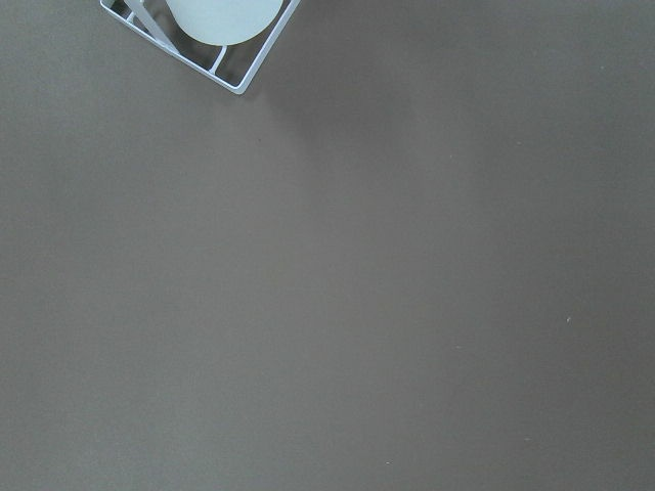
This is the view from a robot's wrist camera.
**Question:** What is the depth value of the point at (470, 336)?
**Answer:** 38.0 centimetres

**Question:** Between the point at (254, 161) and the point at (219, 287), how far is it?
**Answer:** 10.6 centimetres

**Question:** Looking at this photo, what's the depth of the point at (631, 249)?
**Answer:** 37.9 centimetres

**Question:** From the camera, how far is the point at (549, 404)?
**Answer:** 37.9 centimetres

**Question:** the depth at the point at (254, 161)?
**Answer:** 38.2 centimetres

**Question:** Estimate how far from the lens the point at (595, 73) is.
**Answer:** 38.0 centimetres

